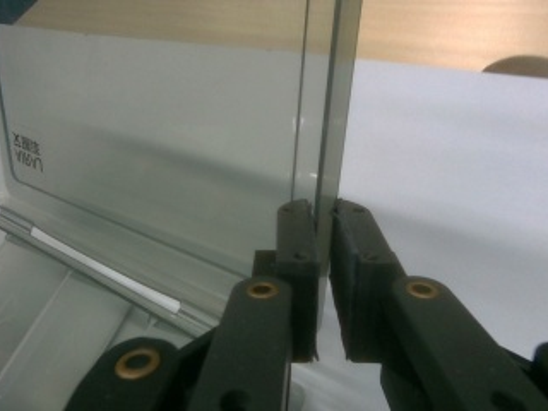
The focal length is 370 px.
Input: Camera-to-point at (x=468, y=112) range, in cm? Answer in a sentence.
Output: It's roughly 18cm from the lens.
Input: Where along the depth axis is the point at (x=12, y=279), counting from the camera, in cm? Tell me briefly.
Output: About 18cm.
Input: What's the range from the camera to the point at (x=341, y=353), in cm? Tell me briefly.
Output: 15cm from the camera.
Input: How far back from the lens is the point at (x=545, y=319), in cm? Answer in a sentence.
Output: I'd estimate 13cm.
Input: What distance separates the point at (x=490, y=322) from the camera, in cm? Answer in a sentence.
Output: The camera is 13cm from the point at (x=490, y=322).
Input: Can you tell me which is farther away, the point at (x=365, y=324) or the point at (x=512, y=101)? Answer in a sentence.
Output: That would be the point at (x=512, y=101).
